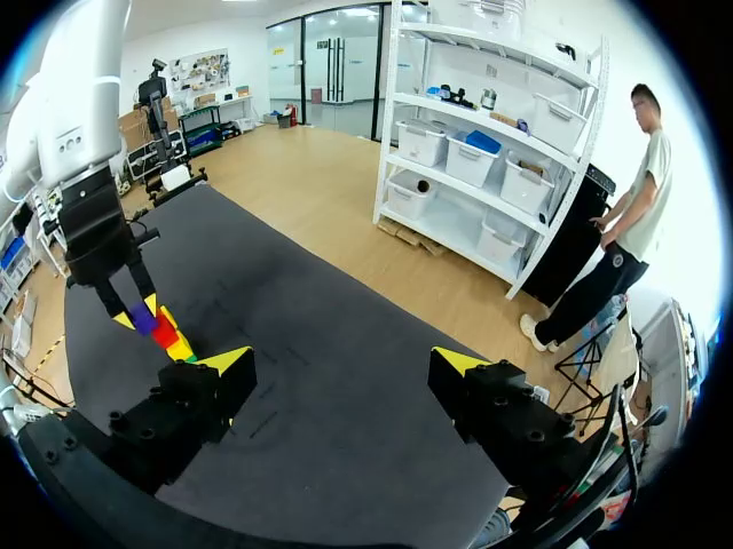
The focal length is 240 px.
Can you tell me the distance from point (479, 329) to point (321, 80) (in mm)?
3754

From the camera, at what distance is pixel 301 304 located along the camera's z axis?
424 mm

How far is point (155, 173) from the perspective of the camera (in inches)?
79.00

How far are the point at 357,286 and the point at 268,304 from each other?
0.17m

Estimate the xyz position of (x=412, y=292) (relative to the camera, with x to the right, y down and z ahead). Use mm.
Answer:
(354, 149, 1353)

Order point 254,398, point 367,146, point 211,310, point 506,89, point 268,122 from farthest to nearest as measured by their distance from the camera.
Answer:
point 268,122
point 367,146
point 506,89
point 211,310
point 254,398

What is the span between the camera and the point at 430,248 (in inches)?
60.91

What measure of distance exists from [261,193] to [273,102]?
2.85 metres

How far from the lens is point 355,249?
157.3cm

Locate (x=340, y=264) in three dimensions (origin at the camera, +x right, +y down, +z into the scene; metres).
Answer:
(-0.062, -0.009, 1.482)

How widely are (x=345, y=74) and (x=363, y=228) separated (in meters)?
2.60

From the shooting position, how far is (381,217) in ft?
5.79

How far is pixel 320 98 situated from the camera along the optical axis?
3.11m

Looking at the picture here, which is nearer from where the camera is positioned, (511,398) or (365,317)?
(511,398)

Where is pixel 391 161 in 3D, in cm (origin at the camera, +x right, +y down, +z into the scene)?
(24.7, -64.4, 138.2)

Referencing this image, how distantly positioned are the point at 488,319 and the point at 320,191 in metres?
1.68

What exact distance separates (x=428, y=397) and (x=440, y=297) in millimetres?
1087

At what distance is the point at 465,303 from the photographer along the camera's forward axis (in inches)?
51.18

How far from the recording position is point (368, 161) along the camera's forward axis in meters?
2.56

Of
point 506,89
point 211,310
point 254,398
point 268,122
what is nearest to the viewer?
point 254,398

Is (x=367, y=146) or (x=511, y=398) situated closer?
(x=511, y=398)

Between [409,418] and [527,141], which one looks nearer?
[409,418]

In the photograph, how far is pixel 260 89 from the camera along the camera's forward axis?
316.8 centimetres
